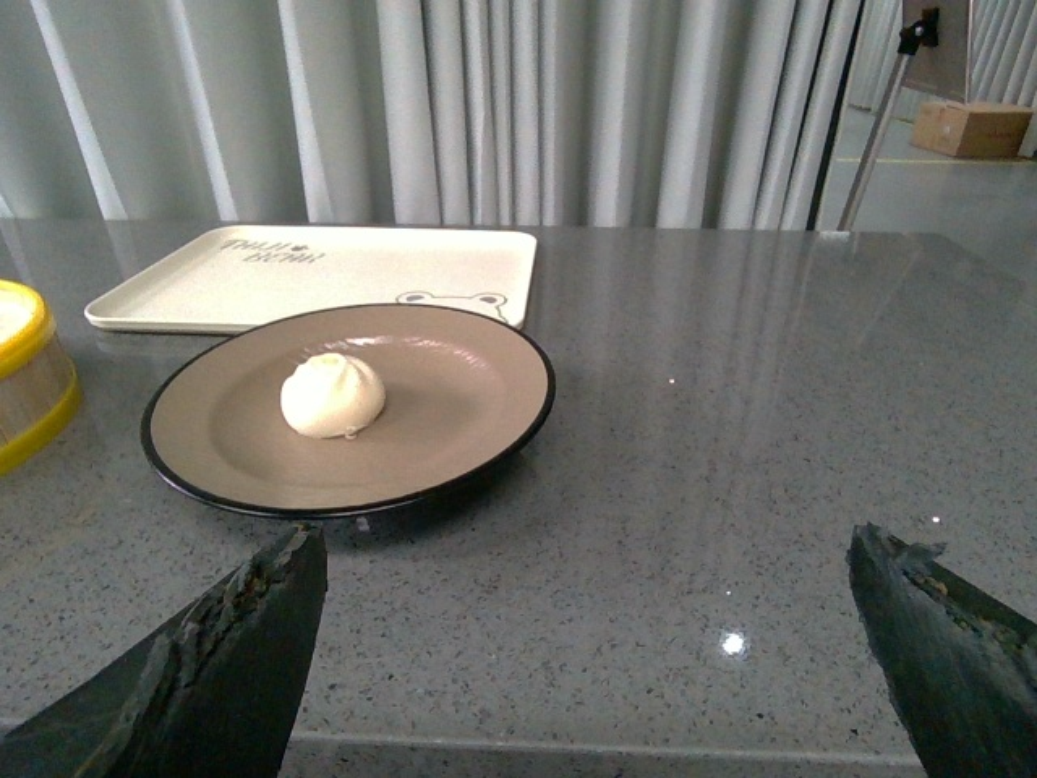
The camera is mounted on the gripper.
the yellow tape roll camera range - 15 inches
